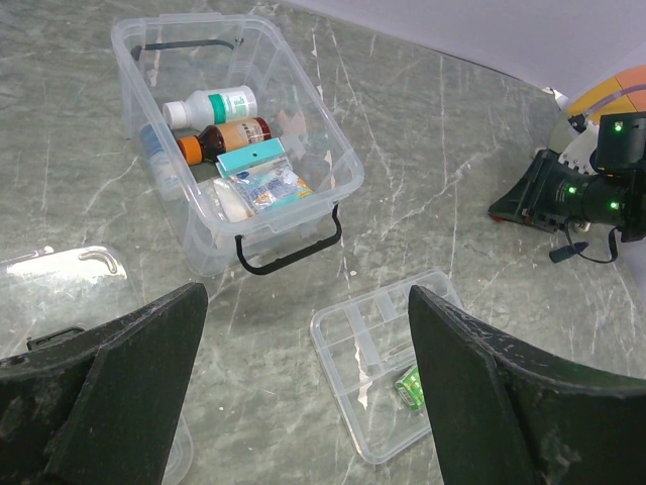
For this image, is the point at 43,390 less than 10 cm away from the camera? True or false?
True
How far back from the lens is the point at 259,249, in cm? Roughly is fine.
44 cm
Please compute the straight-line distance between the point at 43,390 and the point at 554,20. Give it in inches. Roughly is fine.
37 in
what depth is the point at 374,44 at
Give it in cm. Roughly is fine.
68 cm
